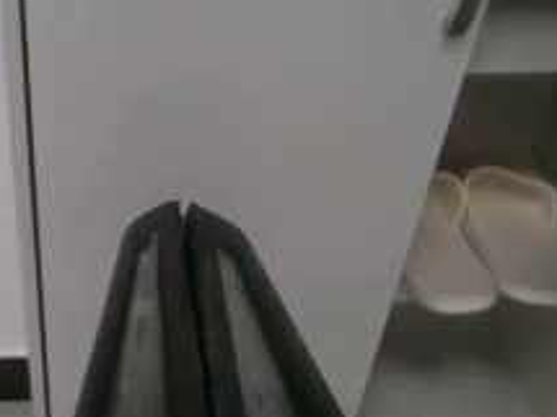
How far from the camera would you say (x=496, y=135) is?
2.541 feet

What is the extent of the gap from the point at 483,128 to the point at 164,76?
0.438 m

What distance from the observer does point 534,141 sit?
78.1cm

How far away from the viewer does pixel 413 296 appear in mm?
611

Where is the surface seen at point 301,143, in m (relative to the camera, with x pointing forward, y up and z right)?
(0.434, 0.031, 0.009)

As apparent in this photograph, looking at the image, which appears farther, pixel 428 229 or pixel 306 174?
pixel 428 229

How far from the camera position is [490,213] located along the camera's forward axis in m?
0.680

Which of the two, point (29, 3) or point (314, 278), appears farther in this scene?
point (314, 278)

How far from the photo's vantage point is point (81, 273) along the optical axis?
446 millimetres

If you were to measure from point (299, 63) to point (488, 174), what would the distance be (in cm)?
31.9

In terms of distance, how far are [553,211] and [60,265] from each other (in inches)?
15.83

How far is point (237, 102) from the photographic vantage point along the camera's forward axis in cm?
40.9

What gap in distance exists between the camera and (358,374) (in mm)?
561

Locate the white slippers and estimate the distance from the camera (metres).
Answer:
[506,239], 0.664 metres

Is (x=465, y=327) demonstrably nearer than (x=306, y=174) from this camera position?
No

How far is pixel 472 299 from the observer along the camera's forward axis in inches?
23.90

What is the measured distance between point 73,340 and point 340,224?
0.537 feet

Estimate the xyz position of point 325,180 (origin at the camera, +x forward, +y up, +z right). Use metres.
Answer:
(0.454, 0.014, 0.022)
